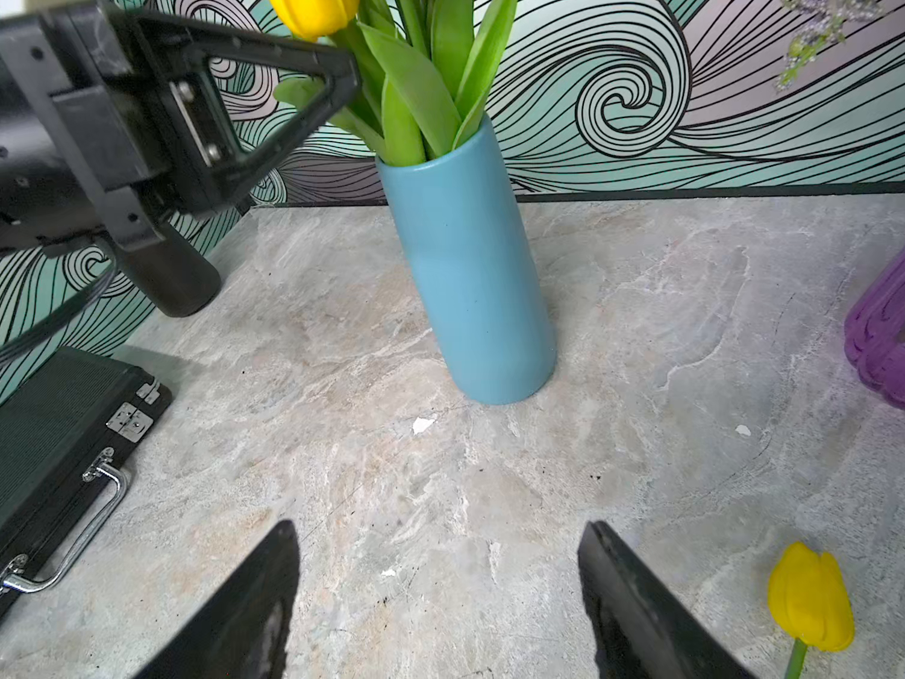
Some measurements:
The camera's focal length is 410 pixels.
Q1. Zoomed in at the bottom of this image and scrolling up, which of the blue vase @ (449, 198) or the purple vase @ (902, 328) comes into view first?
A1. the purple vase

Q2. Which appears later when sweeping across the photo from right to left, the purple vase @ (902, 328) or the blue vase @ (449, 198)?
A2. the blue vase

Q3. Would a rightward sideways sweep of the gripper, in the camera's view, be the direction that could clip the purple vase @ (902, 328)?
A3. yes

